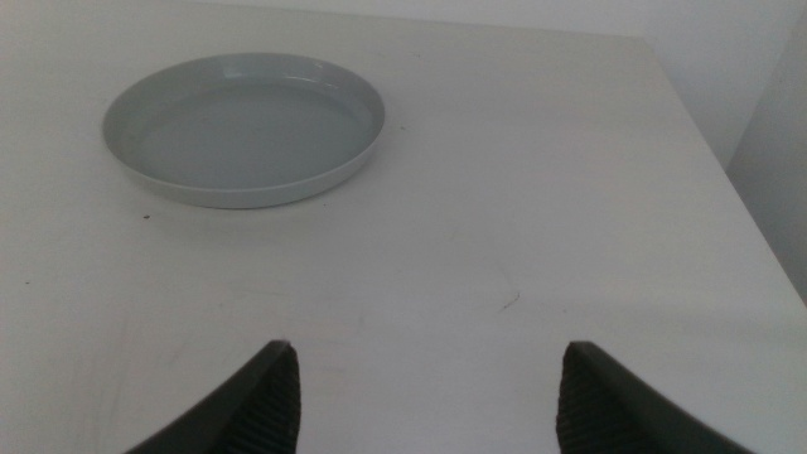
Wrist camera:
gripper pushed 20 inches where it points... still short of the grey-blue bowl @ (242, 126)? Reply YES or NO.
Answer: NO.
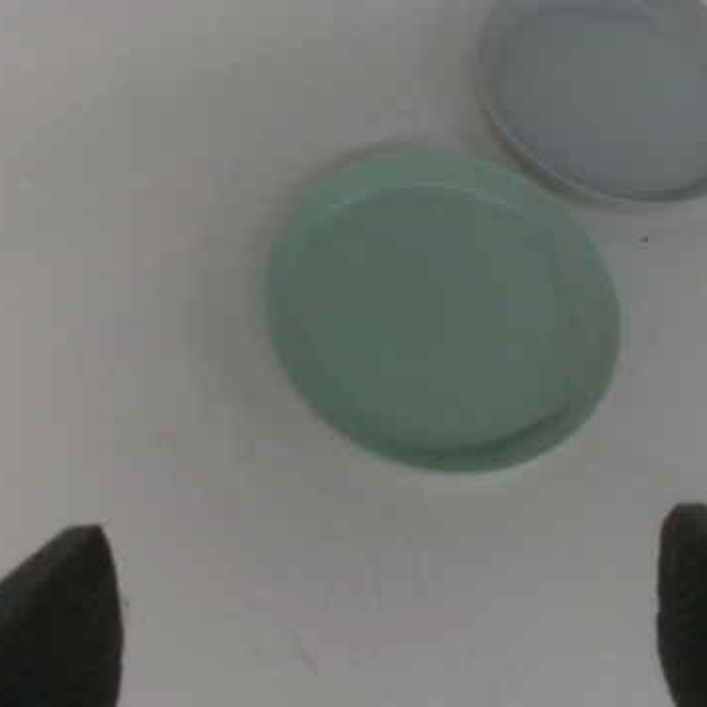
gripper pushed 26 inches where it points... still short of the pale mint green bowl @ (440, 307)? Reply YES or NO.
Answer: NO.
